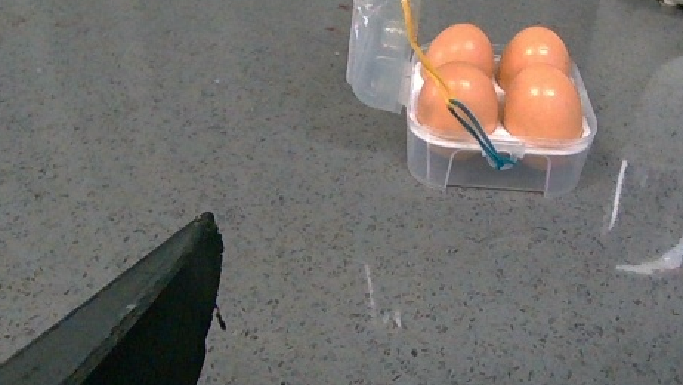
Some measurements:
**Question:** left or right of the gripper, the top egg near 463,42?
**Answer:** right

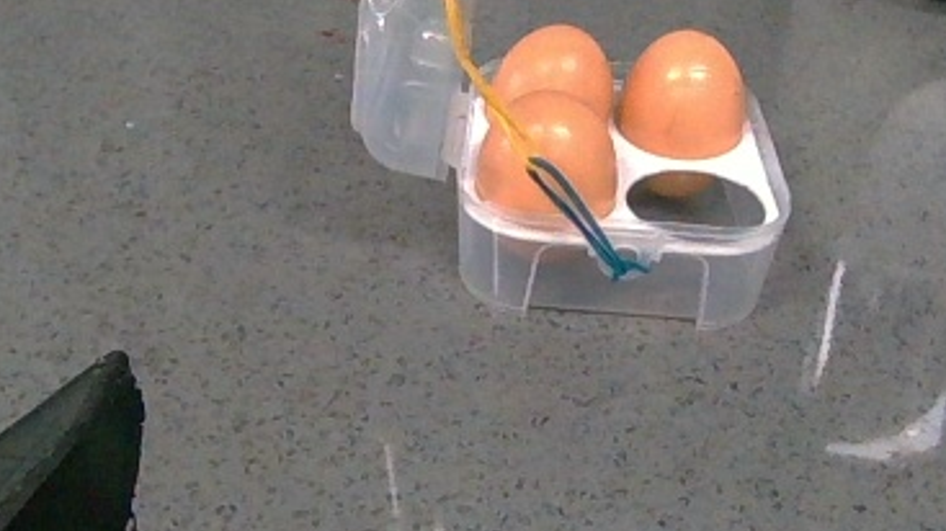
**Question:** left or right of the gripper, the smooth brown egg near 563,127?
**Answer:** right

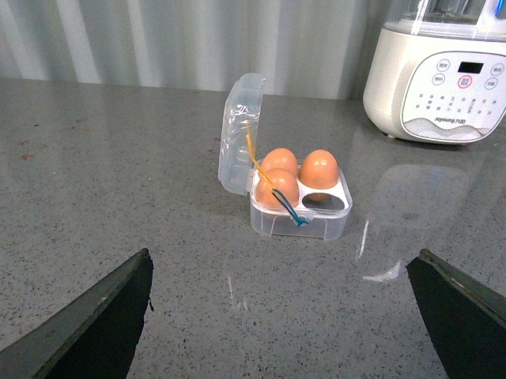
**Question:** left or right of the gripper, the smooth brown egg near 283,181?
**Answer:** right

